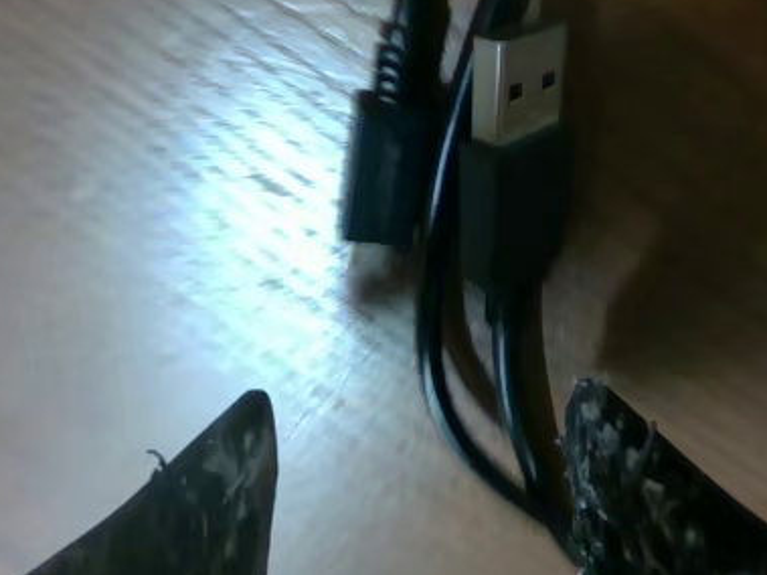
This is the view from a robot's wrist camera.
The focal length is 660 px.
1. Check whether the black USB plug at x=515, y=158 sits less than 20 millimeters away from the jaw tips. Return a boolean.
False
